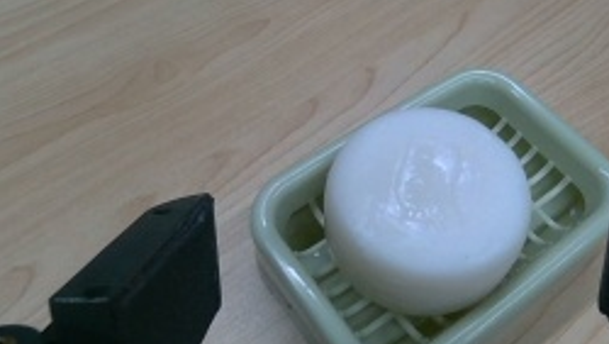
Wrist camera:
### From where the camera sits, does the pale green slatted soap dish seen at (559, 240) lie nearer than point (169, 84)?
yes

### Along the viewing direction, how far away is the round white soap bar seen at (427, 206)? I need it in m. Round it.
about 0.15 m

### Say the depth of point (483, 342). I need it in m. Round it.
about 0.16 m

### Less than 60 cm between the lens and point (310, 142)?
yes

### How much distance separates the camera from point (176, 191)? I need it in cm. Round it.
about 22 cm

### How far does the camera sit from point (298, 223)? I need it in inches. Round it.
about 7 in

